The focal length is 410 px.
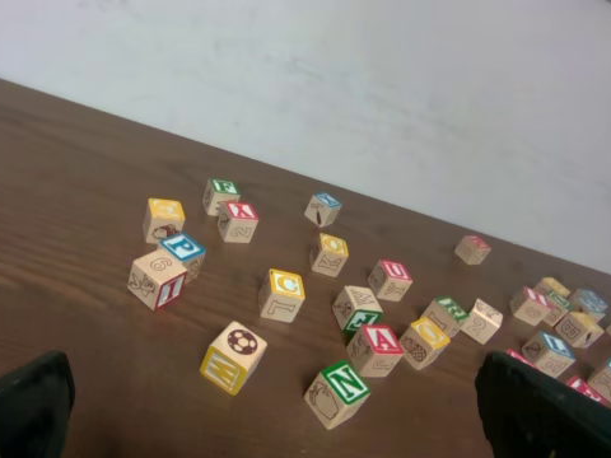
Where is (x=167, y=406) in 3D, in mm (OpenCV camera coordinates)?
(-86, 110, 250)

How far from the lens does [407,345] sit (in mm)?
373

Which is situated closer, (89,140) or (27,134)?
(27,134)

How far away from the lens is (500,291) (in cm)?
57.1

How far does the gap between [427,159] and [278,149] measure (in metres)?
0.229

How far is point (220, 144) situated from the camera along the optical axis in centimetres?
59.7

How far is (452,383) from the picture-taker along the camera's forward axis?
378mm

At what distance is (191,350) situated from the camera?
0.956ft

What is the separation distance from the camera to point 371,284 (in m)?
0.450

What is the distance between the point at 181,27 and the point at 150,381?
43.5 centimetres

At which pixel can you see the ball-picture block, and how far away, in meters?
(232,356), 0.263 meters

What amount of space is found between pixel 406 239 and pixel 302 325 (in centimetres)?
28.0

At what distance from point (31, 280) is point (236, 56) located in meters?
0.380

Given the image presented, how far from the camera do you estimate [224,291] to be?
13.95 inches

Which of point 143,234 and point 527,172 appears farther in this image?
point 527,172

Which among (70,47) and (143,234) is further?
(70,47)

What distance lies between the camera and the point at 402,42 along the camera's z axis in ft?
1.808

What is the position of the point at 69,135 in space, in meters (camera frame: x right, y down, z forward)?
(-0.279, -0.110, 0.465)
